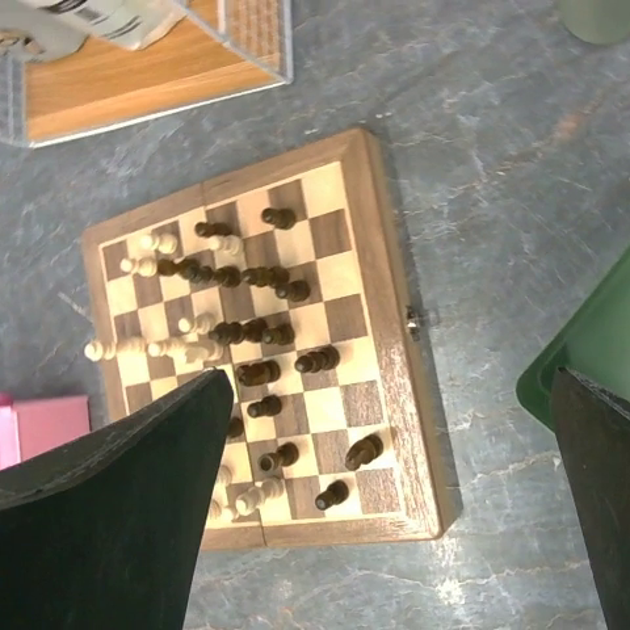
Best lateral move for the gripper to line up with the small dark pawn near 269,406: left.
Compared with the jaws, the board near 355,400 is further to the left in the image.
